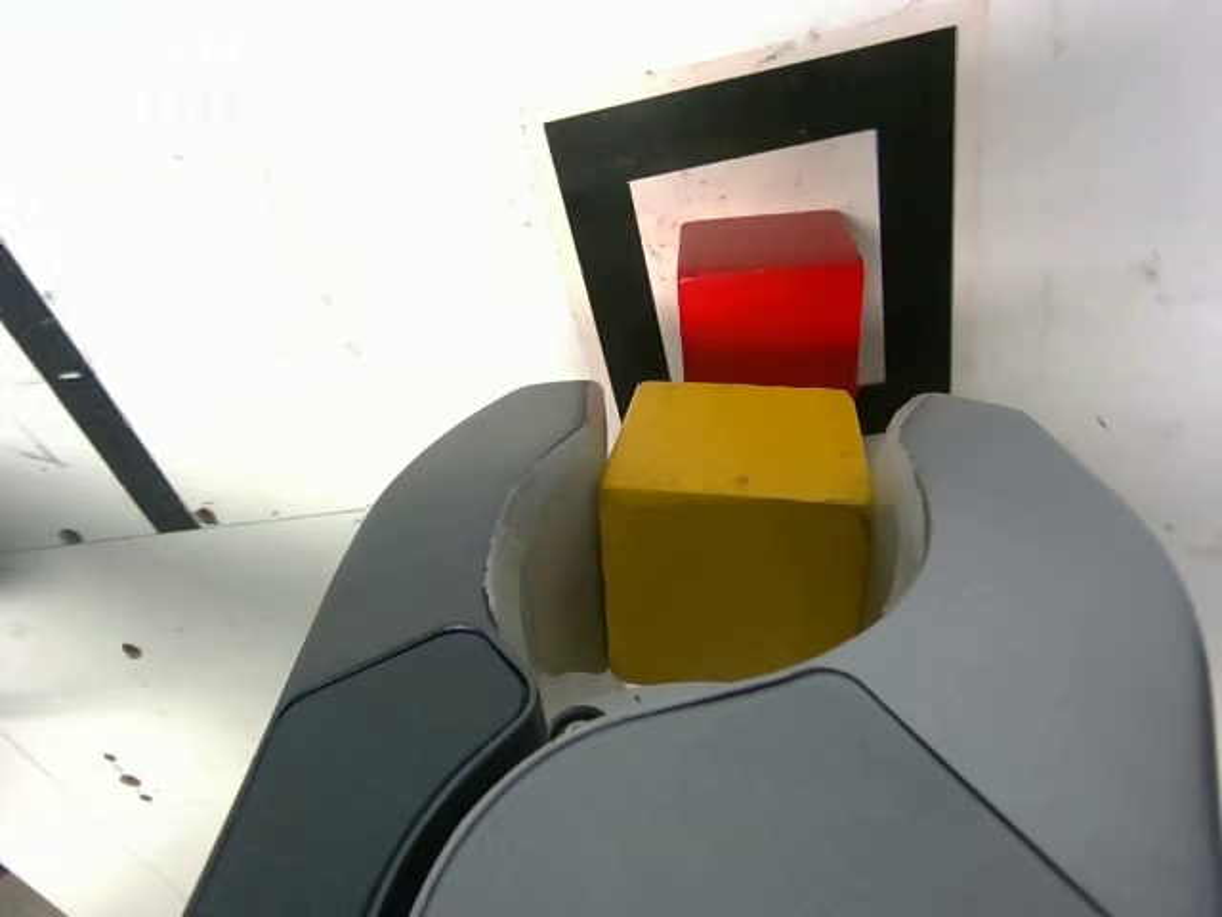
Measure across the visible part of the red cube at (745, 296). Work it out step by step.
Physical span ≈ 4.0 cm
Opposite edges: (678, 293), (861, 303)
Span in the image = √((861 − 678)² + (303 − 293)²) = 183 px
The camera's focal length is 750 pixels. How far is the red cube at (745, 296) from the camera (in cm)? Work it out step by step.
Distance from the camera = focal length × physical span ÷ span in the image = 750 × 4.0 ÷ 183 = 16.4 cm
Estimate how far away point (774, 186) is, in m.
0.188
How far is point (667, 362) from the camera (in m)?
0.220
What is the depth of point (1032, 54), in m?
0.166
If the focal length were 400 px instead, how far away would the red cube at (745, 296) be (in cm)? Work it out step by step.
Distance from the camera = focal length × physical span ÷ span in the image = 400 × 4.0 ÷ 183 = 8.7 cm
